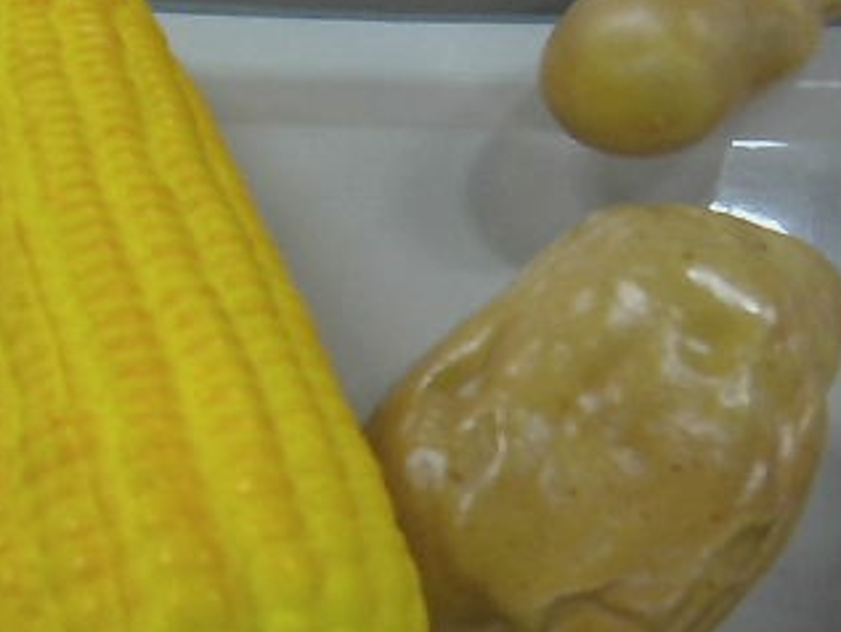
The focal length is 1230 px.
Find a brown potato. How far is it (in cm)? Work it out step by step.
Location: (603, 452)
Opposite edges: (424, 359), (729, 607)
Size in the image = sqrt((729 - 424)**2 + (607 - 359)**2) = 393 px
True size ~ 5.3 cm
Distance from the camera = focal length * true size / size in the image = 1230 * 5.3 / 393 = 16.6 cm
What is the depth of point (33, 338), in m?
0.15
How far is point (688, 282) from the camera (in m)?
0.17
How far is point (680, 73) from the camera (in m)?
0.23
